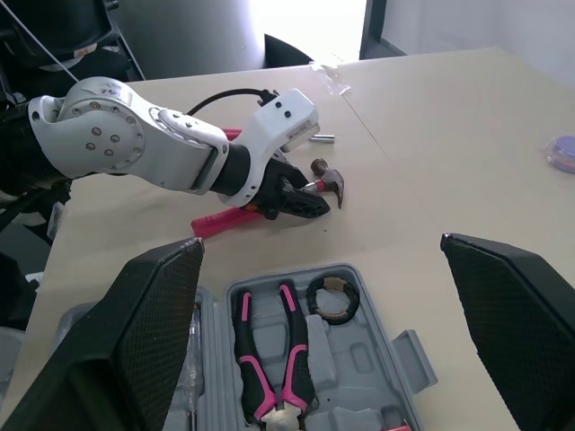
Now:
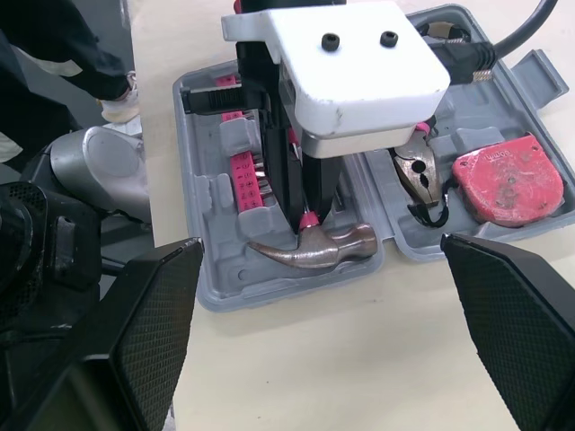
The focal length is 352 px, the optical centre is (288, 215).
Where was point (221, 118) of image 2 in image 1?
hidden
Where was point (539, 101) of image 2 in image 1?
[414, 386]
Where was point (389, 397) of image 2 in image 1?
out of view
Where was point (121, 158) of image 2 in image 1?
[6, 363]
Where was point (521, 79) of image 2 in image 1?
[399, 355]
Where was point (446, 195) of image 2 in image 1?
out of view
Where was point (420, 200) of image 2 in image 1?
out of view
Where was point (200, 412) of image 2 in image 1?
out of view
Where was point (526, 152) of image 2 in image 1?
out of view
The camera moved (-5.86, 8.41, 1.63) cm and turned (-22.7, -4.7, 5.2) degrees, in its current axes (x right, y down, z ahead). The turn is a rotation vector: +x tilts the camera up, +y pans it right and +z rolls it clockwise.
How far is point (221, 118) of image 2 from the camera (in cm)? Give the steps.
Match in image 1: hidden, so can't triangulate
Estimated depth ≈ 27.2 cm
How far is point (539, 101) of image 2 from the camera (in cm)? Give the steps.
Match in image 1: (414, 386)
Lens distortion: small
Corrected for the turn = (414, 386) rotated by (22.7, 4.7, -5.2) degrees = (442, 225)
Shift in y = 225 − 101 = 124 px
Pixels from centre = 225 − 215 = 10 px
Depth = (focal length × move down − pixels from centre × move ahead) / shift = (352 × 8.41 − 10 × 1.63) / 124 = (2960.32 − 16.3) / 124 = 2944.02 / 124 = 23.7 cm
